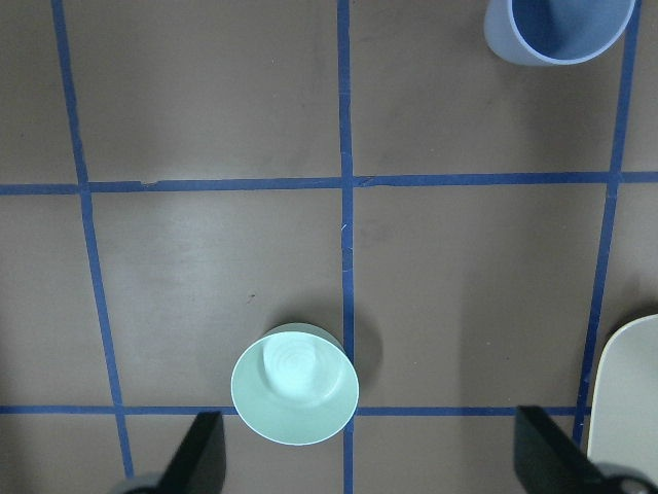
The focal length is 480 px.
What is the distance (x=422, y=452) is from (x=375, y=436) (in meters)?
0.053

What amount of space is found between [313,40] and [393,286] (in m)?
0.232

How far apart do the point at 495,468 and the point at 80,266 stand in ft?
1.563

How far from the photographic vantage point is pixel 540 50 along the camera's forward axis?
394 mm

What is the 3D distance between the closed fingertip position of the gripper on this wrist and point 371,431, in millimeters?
373

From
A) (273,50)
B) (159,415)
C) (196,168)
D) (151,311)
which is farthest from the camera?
(159,415)

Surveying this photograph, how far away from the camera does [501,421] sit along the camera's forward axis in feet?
1.626

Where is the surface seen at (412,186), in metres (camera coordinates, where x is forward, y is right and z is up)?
(0.433, 0.074, 0.055)

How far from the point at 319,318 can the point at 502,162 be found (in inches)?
8.83

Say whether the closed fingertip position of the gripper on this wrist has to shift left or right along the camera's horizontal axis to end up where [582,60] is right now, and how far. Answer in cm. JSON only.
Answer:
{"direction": "right", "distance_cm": 14.9}

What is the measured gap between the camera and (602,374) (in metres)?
0.469

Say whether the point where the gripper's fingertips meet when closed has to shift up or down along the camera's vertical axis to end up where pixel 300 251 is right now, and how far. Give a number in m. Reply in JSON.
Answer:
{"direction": "up", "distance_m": 0.053}

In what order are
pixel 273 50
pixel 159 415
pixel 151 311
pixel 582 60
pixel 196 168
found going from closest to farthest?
1. pixel 582 60
2. pixel 273 50
3. pixel 196 168
4. pixel 151 311
5. pixel 159 415

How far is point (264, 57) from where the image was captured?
40.8 centimetres

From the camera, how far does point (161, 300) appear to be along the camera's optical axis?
0.474 m

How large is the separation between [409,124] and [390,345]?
21.4cm

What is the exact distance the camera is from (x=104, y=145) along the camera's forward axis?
1.423ft

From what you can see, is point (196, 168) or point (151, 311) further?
point (151, 311)

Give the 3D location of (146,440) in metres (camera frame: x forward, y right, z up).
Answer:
(0.520, -0.201, -0.211)

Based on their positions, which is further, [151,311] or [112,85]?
[151,311]

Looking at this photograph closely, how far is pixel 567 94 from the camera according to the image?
0.406 m

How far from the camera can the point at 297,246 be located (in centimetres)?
45.3

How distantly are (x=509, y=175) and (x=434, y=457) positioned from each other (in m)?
0.305

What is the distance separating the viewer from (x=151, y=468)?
0.530 meters

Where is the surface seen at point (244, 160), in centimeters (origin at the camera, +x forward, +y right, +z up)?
(43.2, -7.9, 7.9)

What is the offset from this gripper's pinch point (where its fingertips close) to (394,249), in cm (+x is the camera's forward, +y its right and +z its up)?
(29.0, 4.8, 5.5)

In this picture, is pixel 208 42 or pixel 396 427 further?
pixel 396 427
